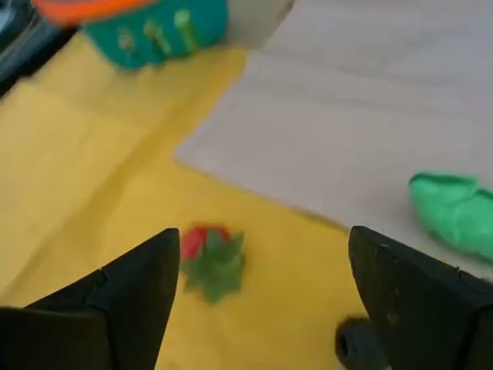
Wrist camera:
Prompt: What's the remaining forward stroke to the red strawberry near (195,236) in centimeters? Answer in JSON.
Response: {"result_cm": 5.0}

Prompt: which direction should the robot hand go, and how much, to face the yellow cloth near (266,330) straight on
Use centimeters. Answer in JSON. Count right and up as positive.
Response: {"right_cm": 0.8, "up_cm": -6.1}

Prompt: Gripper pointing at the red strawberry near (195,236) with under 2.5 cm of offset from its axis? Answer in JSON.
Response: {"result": false}

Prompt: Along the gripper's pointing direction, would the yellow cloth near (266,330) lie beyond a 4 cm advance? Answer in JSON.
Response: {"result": false}

